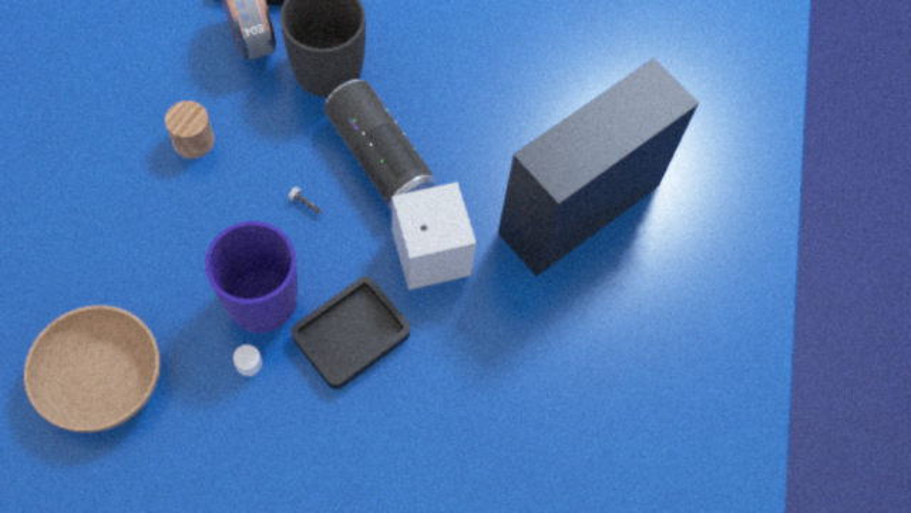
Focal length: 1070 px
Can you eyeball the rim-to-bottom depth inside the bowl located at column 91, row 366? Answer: Approximately 2.8 cm
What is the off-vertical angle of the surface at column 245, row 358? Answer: Approximately 89 deg
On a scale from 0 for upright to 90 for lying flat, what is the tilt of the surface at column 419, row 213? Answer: Approximately 90 deg
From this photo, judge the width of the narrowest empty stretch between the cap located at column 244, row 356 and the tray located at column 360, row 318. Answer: Approximately 3.4 cm
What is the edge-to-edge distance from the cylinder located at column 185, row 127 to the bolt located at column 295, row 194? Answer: Approximately 9.9 cm
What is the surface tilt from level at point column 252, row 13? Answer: Approximately 36 deg
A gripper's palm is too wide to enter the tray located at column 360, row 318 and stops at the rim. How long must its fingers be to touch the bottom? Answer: Approximately 1.0 cm
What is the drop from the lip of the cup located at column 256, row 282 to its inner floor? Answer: Approximately 8.4 cm
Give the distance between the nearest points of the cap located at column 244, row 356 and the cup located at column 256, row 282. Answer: Approximately 1.8 cm
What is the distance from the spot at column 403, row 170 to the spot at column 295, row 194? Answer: Approximately 11.2 cm
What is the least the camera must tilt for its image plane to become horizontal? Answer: Approximately 25 deg
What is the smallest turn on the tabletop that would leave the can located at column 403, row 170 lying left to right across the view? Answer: Approximately 57 deg
